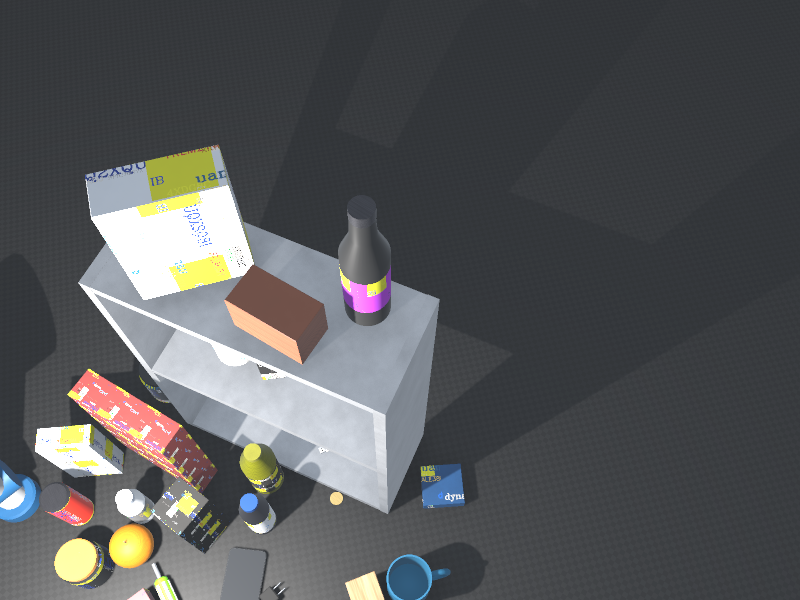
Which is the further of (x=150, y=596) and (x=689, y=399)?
(x=689, y=399)

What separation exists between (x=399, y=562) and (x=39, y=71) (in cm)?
148.2

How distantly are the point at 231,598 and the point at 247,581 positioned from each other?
0.129 feet

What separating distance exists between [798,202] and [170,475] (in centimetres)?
150.0

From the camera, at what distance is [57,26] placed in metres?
2.036

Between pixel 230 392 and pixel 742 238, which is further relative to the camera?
pixel 742 238

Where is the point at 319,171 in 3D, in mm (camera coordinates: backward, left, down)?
(-1844, 188, -300)

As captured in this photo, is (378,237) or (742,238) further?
(742,238)

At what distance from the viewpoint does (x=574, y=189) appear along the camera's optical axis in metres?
1.828

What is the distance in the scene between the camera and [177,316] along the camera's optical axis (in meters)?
1.010

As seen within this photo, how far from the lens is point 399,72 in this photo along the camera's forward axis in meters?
1.978

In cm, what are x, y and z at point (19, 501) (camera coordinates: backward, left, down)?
(-145.9, 70.3, 37.2)

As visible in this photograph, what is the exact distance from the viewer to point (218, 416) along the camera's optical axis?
1.563 metres

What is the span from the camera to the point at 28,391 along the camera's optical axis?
160.1 centimetres

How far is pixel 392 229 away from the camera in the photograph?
1776mm

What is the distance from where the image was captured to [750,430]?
5.174 feet

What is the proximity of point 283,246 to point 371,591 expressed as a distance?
67.8 cm

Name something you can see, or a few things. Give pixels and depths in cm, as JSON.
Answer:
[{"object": "bottle", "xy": [261, 468], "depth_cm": 138.6}, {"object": "mug", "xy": [411, 578], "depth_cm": 144.4}]
